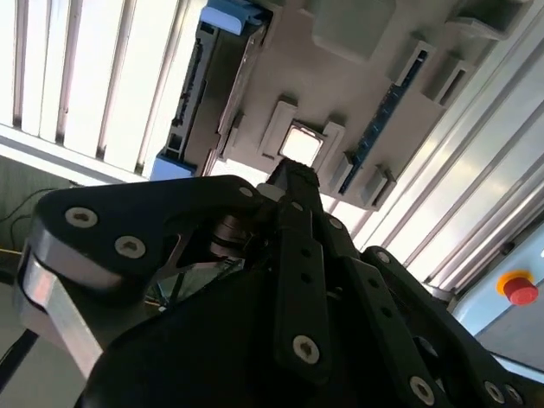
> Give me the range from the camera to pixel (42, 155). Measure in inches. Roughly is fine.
About 14 inches.
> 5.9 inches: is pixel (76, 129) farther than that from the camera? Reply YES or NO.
YES.
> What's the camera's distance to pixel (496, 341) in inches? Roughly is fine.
About 17 inches.
